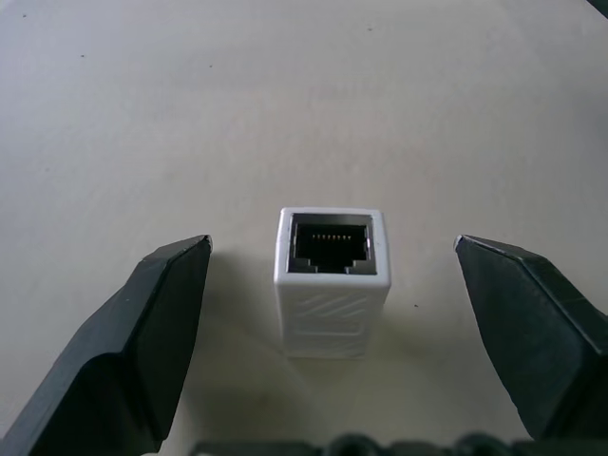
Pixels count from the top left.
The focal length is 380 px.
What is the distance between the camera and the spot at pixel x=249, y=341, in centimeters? approx. 9.4 cm
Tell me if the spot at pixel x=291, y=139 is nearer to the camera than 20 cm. yes
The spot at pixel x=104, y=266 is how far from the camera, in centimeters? approx. 10.7 cm
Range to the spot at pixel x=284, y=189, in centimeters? approx. 12.5 cm
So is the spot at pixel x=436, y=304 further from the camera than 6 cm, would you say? yes
